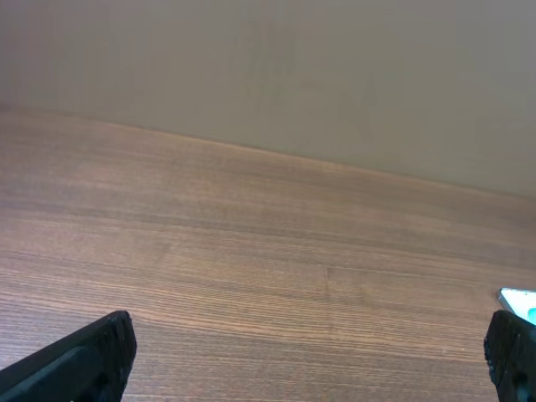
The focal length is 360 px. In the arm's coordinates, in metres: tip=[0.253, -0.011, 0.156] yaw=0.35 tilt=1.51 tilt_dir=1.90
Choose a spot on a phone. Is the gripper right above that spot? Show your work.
Phone: pixel (534, 306)
Where the gripper would land: below the image
Offset right in the image ≈ 0.288 m
Offset up in the image ≈ 0.221 m
Image right, in the arm's axes = (cos(yaw), sin(yaw)) = (cos(0.35), sin(0.35)) = (0.939, 0.343)
Image up, in the arm's axes = (-sin(yaw), cos(yaw)) = (-0.343, 0.939)
Move = offset right * image right + offset up * image up = 0.288 * (0.939, 0.343) + 0.221 * (-0.343, 0.939) = (0.195, 0.306) m
Target = tip + move = (0.253, -0.011) + (0.195, 0.306) = (0.448, 0.295) m
Length of the move = sqrt(0.195^2 + 0.306^2) = 0.363 m
Lined up (within 0.02 m)? 0.363 >= 0.02, so no
